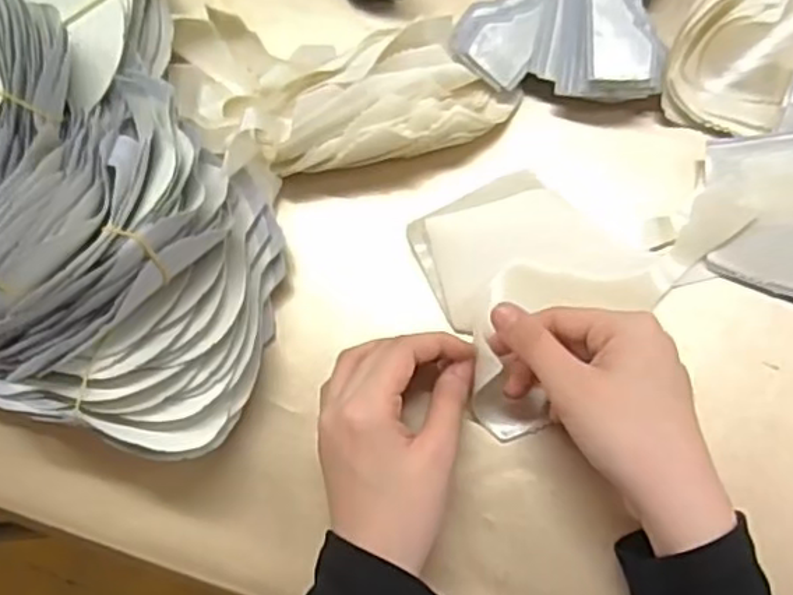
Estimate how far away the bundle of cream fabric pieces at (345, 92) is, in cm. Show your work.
Edge pixels: (173, 85), (518, 101)
Actual size ≈ 19.4 cm
Size in the image = √((518 - 173)² + (101 - 85)²) = 345 px
Focal length ≈ 810 px
Depth = focal length × actual size / size in the image = 810 × 19.4 / 345 = 45.5 cm
